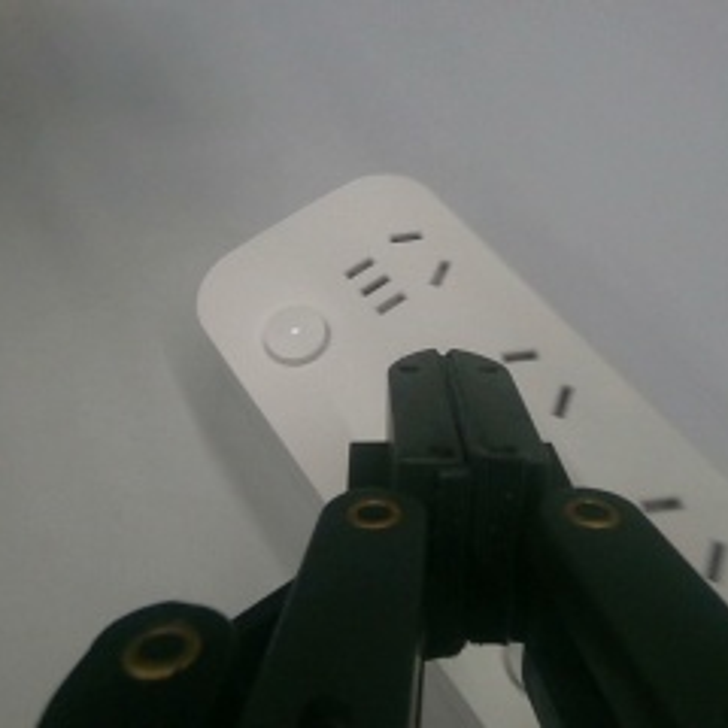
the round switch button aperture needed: 15 millimetres
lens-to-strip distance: 137 millimetres
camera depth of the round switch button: 152 millimetres
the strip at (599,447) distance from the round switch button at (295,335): 71 millimetres
